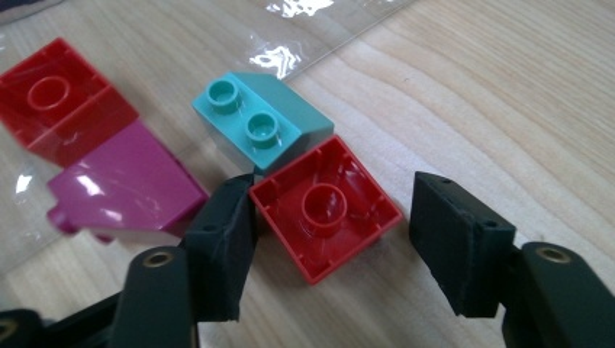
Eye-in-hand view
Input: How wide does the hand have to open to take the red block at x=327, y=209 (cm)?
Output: Best guess: 2.9 cm.
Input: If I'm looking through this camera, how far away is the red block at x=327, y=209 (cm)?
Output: Around 8.6 cm.
